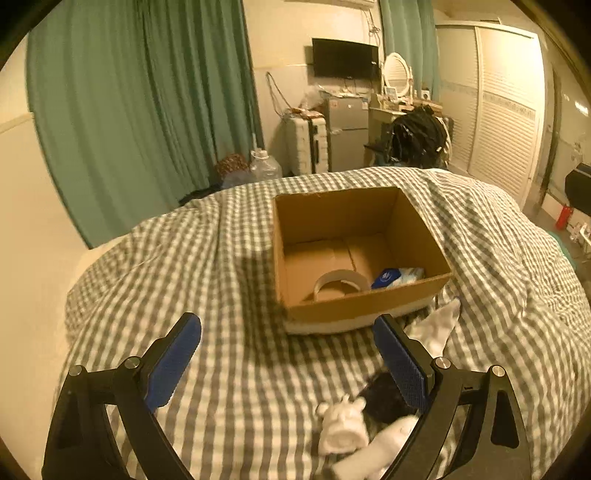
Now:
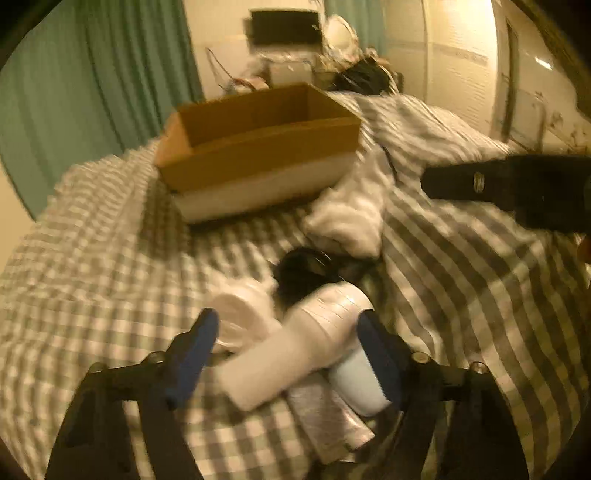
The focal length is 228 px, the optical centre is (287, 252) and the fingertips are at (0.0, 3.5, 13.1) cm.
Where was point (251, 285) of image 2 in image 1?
[353, 413]
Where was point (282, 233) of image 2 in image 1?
[366, 350]
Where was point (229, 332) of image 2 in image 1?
[339, 445]
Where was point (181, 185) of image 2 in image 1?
[297, 317]
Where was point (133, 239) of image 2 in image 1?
[241, 349]
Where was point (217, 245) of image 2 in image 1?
[315, 358]
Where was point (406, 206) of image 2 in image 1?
[462, 356]
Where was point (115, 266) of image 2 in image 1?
[231, 379]
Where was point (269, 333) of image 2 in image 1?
[365, 446]
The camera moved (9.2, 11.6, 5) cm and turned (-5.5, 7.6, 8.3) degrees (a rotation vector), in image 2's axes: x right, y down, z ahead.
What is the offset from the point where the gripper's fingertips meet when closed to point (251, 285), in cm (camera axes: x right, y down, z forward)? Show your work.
Same point in image 1: (353, 413)
Lens distortion: too large to triangulate
Depth ~ 15.5 cm
Right of the camera = (x - centre x) * depth / focal length = (251 - 287) * 15.5 / 228 = -2.4 cm
Down from the camera = (y - centre y) * depth / focal length = (285 - 252) * 15.5 / 228 = 2.2 cm
Offset = (right, down, depth) - fingertips = (-2.4, 2.2, 15.5) - (0.0, 3.5, 13.1) = (-2.4, -1.3, 2.4) cm
Would the fingertips close on that exact spot? no
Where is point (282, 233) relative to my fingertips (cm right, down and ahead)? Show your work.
Same point in image 1: (366, 350)
Lens distortion: too large to triangulate
Depth ~ 25.3 cm
Right of the camera = (x - centre x) * depth / focal length = (282 - 287) * 25.3 / 228 = -0.6 cm
Down from the camera = (y - centre y) * depth / focal length = (233 - 252) * 25.3 / 228 = -2.1 cm
Offset = (right, down, depth) - fingertips = (-0.6, -2.1, 25.3) - (0.0, 3.5, 13.1) = (-0.6, -5.6, 12.2) cm
Would the fingertips close on that exact spot? no
